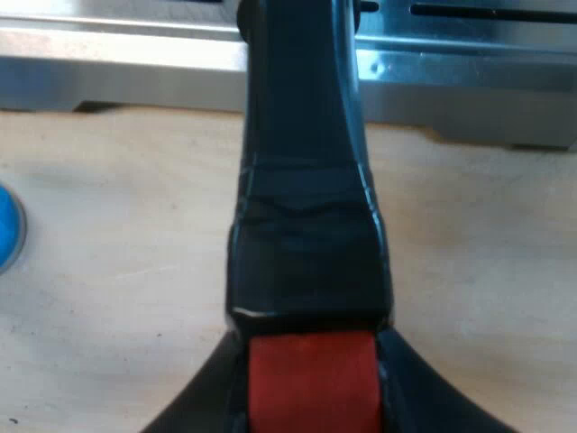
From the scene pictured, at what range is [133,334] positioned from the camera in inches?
9.95

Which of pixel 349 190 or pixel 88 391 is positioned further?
pixel 88 391

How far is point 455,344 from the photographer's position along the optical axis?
0.249 metres

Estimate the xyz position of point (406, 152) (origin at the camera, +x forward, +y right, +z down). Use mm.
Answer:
(268, 53, -36)

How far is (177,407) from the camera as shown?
7.7cm

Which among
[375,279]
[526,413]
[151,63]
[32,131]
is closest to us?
[375,279]

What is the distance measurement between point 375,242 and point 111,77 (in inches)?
7.13

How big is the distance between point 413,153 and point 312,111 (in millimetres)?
179

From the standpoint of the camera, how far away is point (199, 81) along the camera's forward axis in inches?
8.99

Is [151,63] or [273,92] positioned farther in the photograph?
[151,63]

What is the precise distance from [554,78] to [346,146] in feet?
0.513

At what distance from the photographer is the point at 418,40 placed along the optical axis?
216 mm

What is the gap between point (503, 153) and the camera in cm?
26.6

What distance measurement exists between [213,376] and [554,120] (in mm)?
201

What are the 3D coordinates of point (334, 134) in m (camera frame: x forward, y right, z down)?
(0.095, 0.006, -0.016)

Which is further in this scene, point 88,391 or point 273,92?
point 88,391

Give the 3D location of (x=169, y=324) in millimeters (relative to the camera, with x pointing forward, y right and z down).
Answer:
(253, -58, 45)

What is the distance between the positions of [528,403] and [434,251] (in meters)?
0.077

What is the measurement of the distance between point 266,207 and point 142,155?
0.645ft

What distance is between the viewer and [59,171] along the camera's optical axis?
0.269 m

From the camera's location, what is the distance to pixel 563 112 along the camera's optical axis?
22.5cm

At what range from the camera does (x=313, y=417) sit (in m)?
0.080

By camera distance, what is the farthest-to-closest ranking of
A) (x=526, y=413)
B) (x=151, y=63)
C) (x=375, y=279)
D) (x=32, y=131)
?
(x=32, y=131)
(x=526, y=413)
(x=151, y=63)
(x=375, y=279)
